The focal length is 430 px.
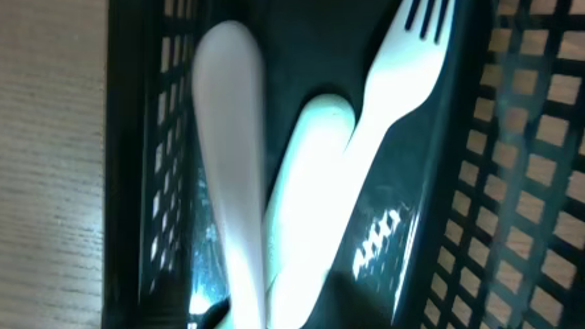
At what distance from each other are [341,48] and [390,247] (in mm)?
90

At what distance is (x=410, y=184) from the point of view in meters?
0.186

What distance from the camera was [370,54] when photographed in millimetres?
167

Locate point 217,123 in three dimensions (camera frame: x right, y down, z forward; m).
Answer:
(-0.025, -0.014, 0.140)

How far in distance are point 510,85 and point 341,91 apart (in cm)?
5.7

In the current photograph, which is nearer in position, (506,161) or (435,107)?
(506,161)

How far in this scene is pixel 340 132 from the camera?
0.546ft

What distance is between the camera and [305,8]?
15.7 centimetres

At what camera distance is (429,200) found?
18.8 centimetres

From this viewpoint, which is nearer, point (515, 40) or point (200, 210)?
point (515, 40)

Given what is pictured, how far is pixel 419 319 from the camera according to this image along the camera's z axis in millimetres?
194

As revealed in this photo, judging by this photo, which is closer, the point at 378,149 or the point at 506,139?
the point at 506,139

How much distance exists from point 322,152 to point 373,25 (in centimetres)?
5.2

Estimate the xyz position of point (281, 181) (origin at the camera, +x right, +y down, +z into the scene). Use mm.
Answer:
(-5, 7, 170)

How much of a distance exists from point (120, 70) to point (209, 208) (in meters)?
0.095

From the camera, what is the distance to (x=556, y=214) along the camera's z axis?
0.421ft

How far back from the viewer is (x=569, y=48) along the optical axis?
12.7 cm
